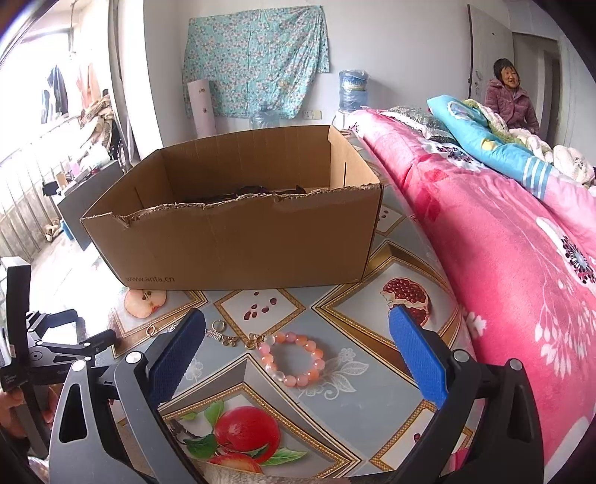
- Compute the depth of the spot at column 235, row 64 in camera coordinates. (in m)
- Maybe 1.52 m.
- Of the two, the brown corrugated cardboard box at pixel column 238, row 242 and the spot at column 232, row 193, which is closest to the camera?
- Should be the brown corrugated cardboard box at pixel column 238, row 242.
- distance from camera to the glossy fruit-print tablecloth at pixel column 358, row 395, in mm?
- 147 mm from the camera.
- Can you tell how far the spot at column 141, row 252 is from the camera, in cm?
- Approximately 19 cm.
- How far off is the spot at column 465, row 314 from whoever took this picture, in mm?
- Somewhere near 220 mm.
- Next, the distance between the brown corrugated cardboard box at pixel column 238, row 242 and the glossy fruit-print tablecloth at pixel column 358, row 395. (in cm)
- Around 16 cm.
